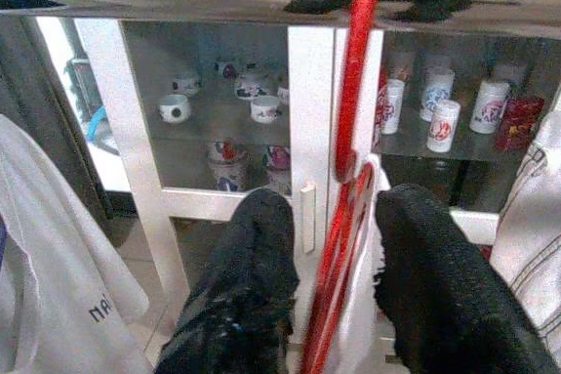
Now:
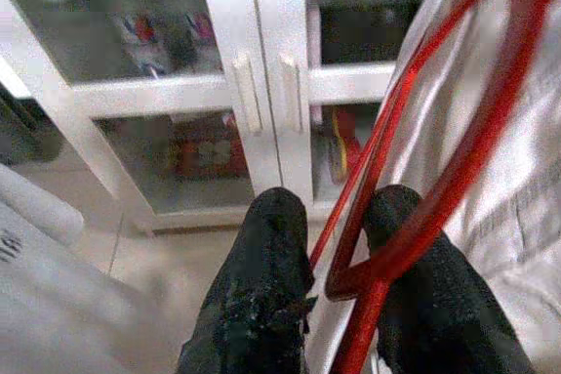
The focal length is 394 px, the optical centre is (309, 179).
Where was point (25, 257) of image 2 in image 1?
[107, 323]
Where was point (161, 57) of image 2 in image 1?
[237, 176]
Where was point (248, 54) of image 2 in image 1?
[315, 183]
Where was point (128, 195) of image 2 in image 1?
[177, 293]
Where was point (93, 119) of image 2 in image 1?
[170, 218]
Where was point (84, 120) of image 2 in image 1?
[163, 217]
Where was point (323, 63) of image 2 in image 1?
hidden
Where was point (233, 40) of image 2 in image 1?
[305, 170]
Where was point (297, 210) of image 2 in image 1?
on the gripper
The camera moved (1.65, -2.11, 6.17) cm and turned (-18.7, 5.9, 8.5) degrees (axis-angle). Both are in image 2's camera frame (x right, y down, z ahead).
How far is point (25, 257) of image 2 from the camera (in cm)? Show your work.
Same point in image 1: (107, 323)
Lens distortion: small
Without the rotation = (107, 323) rotated by (18.7, -5.9, -8.5) degrees = (85, 223)
Parallax in x = 85 - 25 = 60 px
Pixels from centre = 85 - 309 = -224 px
Depth = (focal length × move right - pixels from centre × move ahead) / parallax = (394 × 1.65 - (-224) × 6.17) / 60 = (650.1 - (-1382.08)) / 60 = 2032.18 / 60 = 33.9 cm
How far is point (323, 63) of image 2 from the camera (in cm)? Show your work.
Same point in image 1: hidden, so can't triangulate
Depth by eye ≈ 63.1 cm
